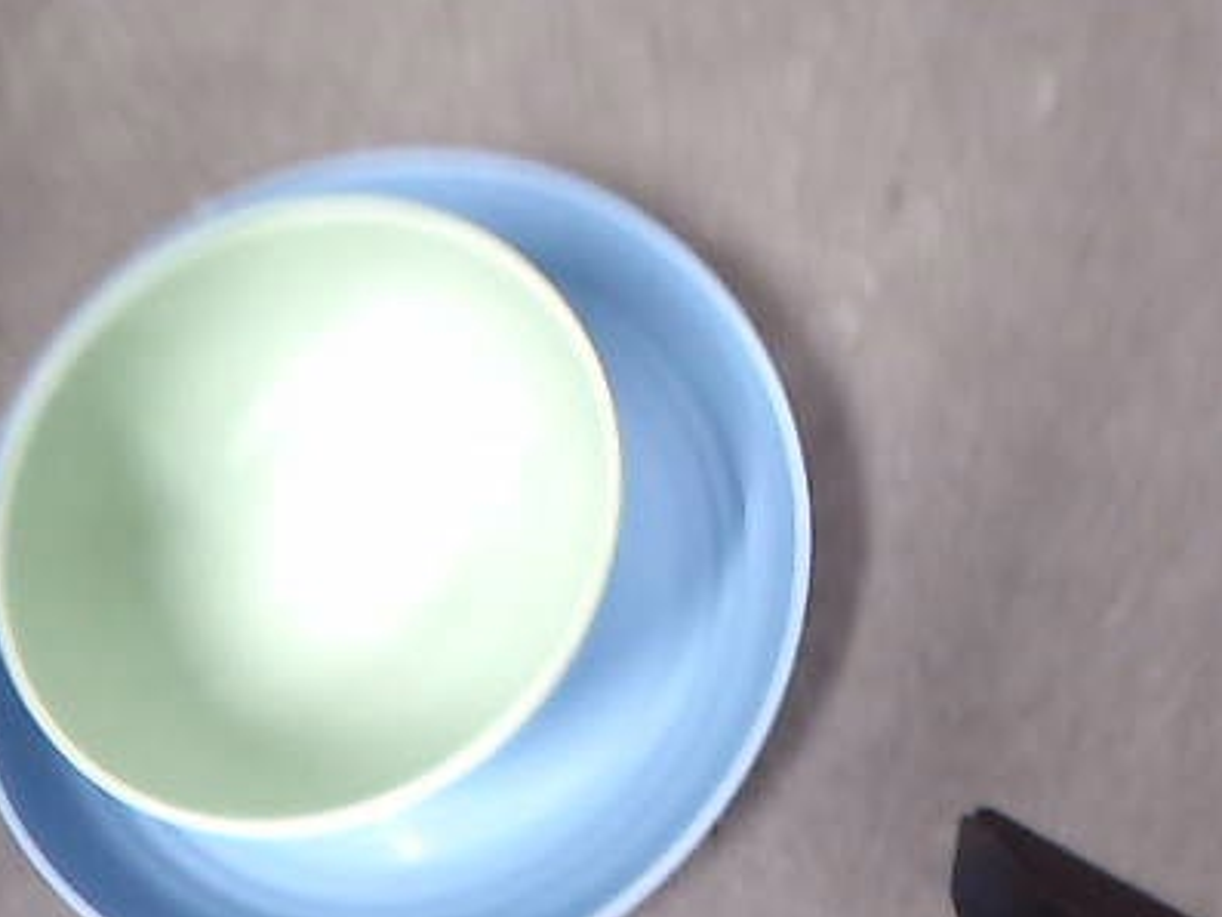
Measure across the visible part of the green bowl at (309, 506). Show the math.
Real size ≈ 14.0 cm
Opposite edges: (304, 201), (304, 829)
Apparent size = 829 - 201 = 628 px
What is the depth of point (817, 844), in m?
0.29
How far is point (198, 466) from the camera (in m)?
0.34
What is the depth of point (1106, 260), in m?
0.32
